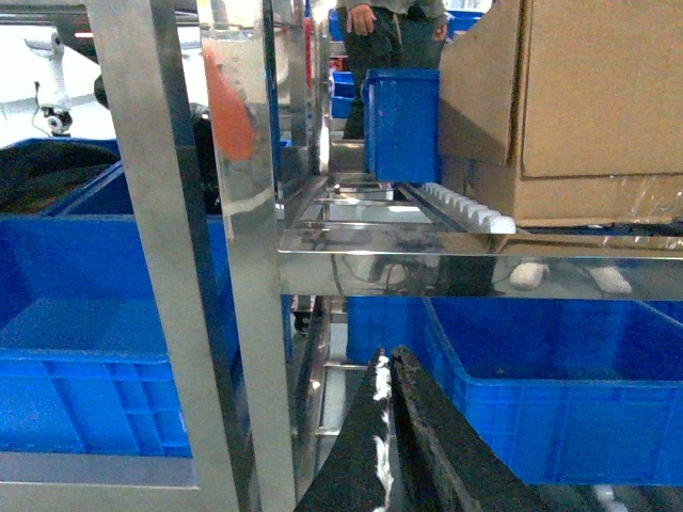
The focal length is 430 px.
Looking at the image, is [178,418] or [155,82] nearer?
[155,82]

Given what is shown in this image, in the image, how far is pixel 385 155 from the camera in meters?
0.72

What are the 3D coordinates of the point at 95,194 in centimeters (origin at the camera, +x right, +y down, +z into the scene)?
(-50.0, -13.4, 83.0)

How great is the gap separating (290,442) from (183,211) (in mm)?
233

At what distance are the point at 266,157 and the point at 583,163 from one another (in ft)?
0.87

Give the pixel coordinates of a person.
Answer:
[388,31]

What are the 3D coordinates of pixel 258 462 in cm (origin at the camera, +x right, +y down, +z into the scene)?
(-8.9, 19.1, 40.8)

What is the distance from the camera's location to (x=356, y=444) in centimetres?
6.8

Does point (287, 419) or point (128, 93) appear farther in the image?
point (287, 419)

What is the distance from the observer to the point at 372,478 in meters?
0.06

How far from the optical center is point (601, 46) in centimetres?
33.4

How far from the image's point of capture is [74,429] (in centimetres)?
47.1

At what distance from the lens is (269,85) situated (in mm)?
283

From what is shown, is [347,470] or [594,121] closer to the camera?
[347,470]

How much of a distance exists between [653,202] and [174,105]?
0.40 metres

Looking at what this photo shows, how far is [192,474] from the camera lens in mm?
460

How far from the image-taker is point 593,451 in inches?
22.87

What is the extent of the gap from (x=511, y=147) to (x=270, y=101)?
222 mm
